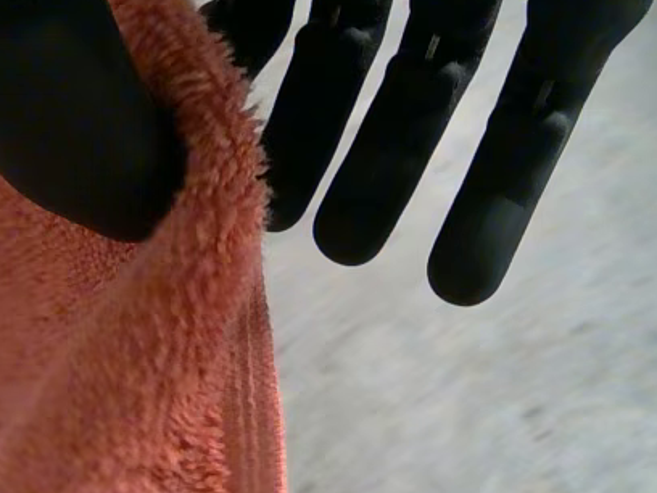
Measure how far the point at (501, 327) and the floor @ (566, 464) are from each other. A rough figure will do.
I get 15 centimeters.
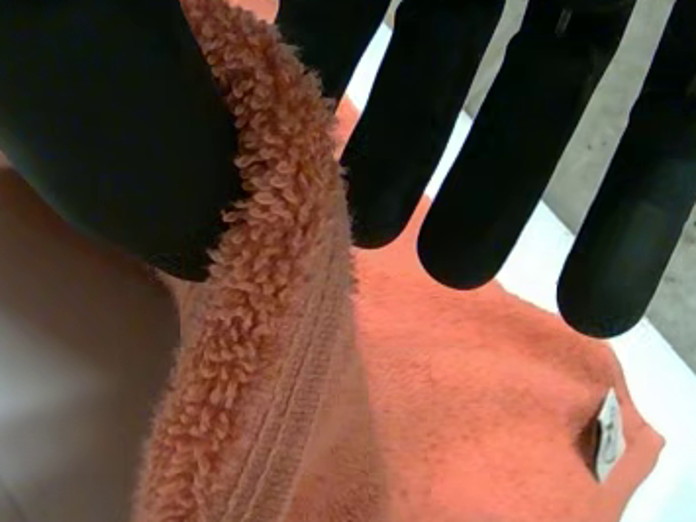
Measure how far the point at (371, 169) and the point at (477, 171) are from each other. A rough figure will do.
I get 2 centimeters.
